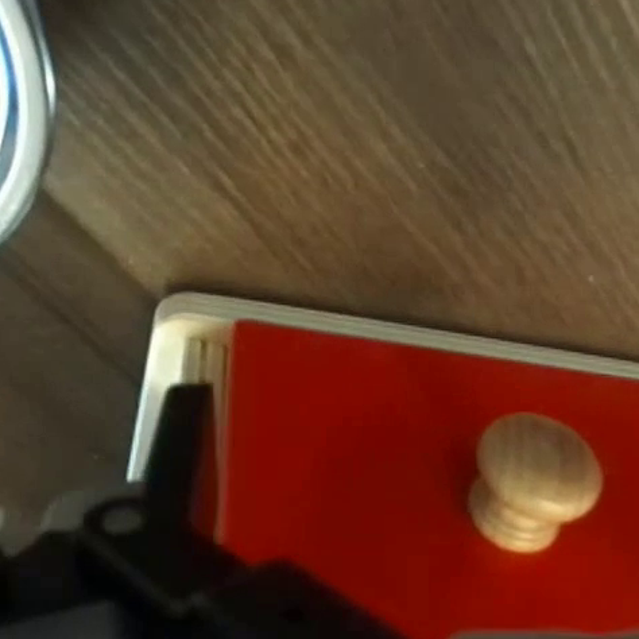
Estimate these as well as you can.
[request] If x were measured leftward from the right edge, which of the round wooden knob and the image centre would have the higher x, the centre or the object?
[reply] the centre
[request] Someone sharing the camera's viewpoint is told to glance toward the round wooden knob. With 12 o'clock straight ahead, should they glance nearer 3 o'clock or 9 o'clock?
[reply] 3 o'clock
